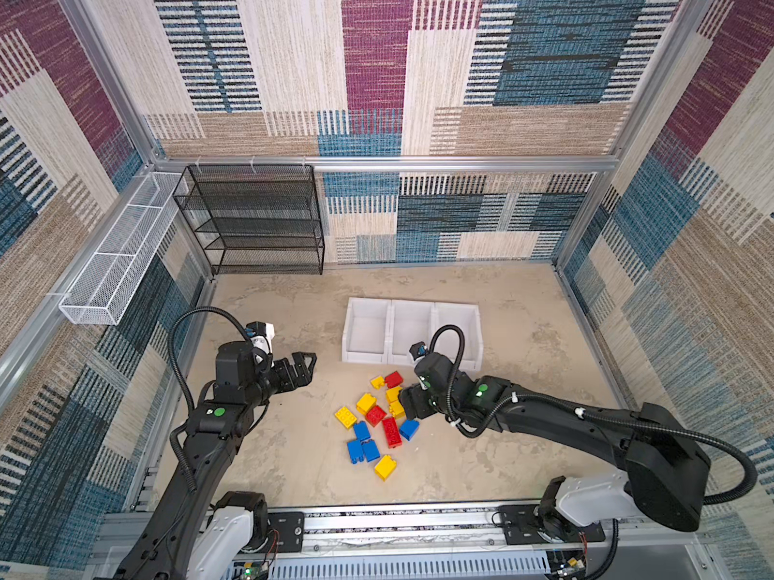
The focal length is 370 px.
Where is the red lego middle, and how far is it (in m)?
(374, 415), 0.891 m
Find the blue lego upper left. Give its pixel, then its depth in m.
(361, 429), 0.881 m
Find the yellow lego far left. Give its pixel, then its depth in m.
(346, 417), 0.887 m
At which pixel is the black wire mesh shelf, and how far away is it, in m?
(243, 219), 1.113 m
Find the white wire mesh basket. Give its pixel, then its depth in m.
(103, 294), 0.712 m
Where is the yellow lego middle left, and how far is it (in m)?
(366, 402), 0.902 m
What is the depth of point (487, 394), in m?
0.60
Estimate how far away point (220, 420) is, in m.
0.55
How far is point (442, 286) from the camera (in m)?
1.19
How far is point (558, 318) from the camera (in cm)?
109.4
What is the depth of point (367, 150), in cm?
95.7
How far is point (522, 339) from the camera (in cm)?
107.1
